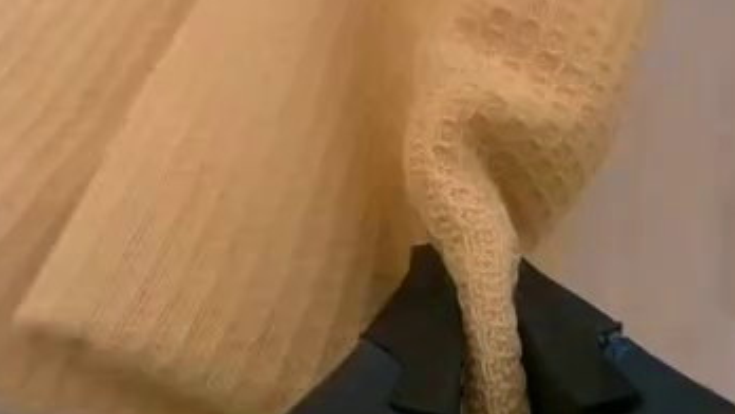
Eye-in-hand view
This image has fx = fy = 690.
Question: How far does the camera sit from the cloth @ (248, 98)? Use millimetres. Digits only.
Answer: 127

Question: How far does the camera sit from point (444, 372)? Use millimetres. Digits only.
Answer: 66

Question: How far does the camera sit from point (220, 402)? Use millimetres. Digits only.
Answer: 115

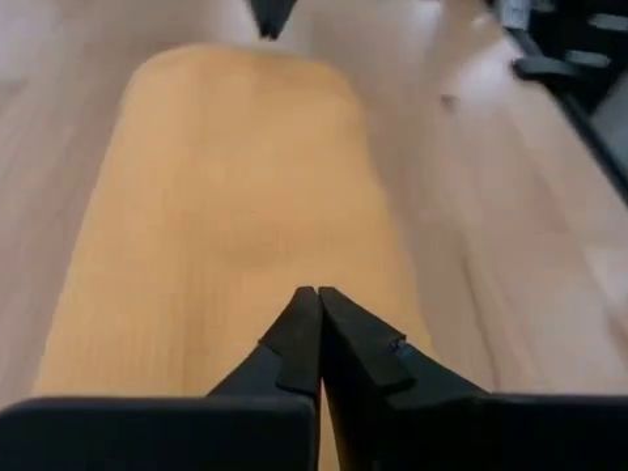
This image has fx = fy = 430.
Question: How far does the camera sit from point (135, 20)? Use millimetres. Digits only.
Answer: 373

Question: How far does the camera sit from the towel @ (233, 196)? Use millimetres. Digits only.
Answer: 201

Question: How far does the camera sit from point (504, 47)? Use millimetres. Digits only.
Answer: 439

